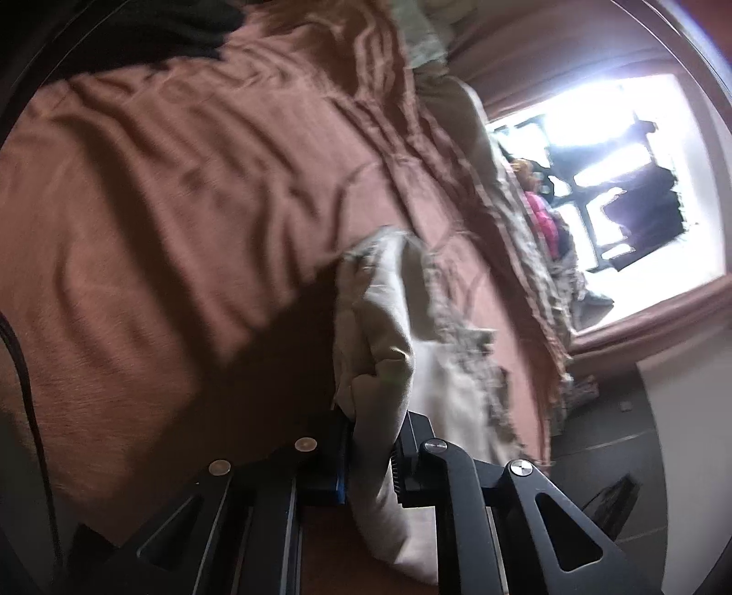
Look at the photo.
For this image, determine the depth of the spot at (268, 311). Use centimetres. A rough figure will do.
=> 19 cm
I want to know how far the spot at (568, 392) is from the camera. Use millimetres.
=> 1438 mm
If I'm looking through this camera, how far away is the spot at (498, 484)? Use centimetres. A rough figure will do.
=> 6 cm
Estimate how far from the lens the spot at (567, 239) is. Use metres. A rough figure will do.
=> 1.49 m
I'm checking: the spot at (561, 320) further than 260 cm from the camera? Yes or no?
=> No
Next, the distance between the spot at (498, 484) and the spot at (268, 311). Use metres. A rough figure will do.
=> 0.18 m
